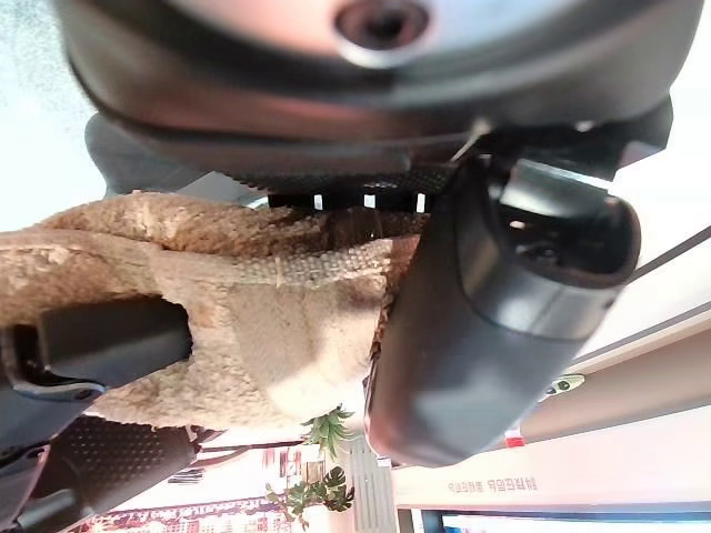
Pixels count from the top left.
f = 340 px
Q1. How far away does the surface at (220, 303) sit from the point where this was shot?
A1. 3.4 inches

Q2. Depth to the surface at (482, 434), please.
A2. 3.0 inches

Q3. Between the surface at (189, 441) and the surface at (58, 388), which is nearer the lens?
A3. The surface at (58, 388)

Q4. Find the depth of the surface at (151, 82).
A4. 1.8 inches

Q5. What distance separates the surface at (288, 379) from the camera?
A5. 3.7 inches

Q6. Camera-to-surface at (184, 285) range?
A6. 3.5 inches

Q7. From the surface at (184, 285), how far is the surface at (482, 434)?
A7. 3.2 inches

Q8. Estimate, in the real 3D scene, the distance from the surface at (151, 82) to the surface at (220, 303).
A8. 2.1 inches

